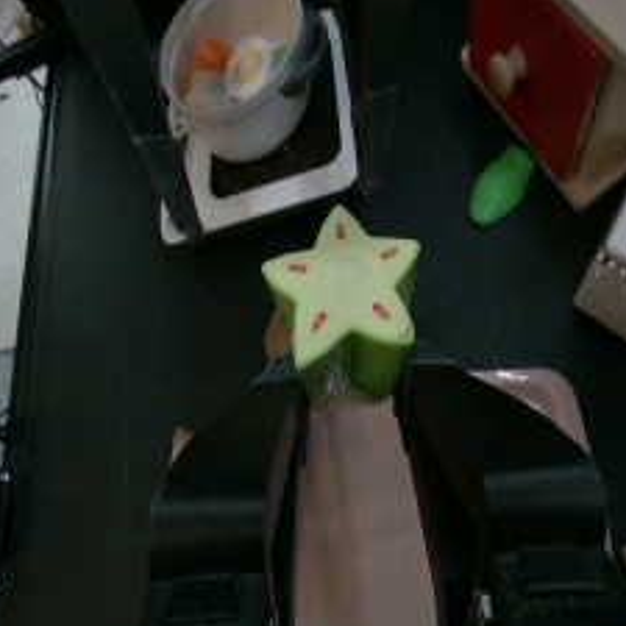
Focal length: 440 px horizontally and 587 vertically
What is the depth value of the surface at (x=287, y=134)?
Estimated at 33.7 centimetres.
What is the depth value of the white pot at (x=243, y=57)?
Estimated at 32.2 centimetres.
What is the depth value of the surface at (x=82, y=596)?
Estimated at 30.6 centimetres.
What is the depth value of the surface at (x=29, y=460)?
Estimated at 35.4 centimetres.
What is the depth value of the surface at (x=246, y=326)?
Estimated at 33.7 centimetres.
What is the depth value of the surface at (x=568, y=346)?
Estimated at 26.5 centimetres.
